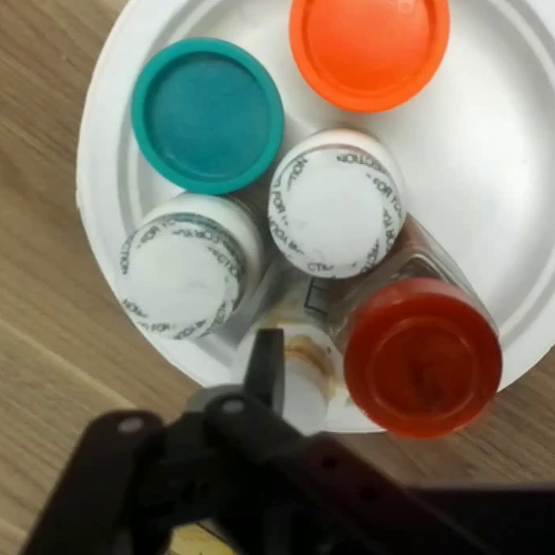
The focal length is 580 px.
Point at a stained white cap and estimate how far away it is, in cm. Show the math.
Location: (338, 209)
Edges: (337, 130), (337, 277)
Size in pixels = 277 - 130 = 147 px
Actual size ≈ 4.5 cm
Depth = focal length * actual size / size in pixels = 580 * 4.5 / 147 = 17.8 cm
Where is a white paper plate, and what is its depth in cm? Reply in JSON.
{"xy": [504, 139], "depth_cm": 24.1}
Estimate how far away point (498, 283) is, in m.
0.256
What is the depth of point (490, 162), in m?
0.244
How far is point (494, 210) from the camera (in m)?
0.250
